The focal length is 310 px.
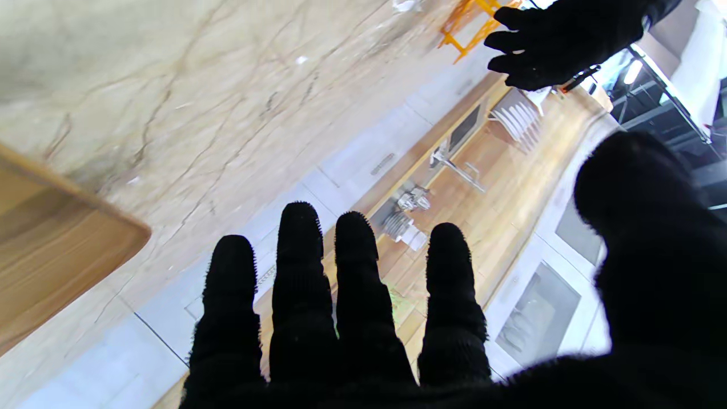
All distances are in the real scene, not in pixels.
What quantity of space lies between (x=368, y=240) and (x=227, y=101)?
0.156 metres

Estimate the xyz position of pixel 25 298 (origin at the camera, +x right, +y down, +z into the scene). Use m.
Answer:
(-0.216, 0.060, 0.194)

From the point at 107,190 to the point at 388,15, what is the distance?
0.276 meters

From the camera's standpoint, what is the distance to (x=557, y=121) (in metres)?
0.909

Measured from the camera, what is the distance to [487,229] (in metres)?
0.697

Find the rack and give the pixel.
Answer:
[470, 22]

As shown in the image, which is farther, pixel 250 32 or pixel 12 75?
pixel 250 32

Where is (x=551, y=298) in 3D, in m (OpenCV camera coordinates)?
(0.408, 0.203, 0.674)

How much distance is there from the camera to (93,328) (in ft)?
1.253

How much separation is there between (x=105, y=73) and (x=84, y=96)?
14 mm

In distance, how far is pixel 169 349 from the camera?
47.8 centimetres

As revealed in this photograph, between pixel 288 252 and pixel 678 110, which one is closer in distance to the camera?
pixel 288 252

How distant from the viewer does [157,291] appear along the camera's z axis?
1.563ft

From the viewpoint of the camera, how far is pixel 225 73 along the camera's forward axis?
0.190 meters

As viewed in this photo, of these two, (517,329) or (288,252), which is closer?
(288,252)

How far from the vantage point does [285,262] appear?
12.0cm

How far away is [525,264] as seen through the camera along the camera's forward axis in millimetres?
689

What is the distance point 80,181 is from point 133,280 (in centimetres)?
23.7
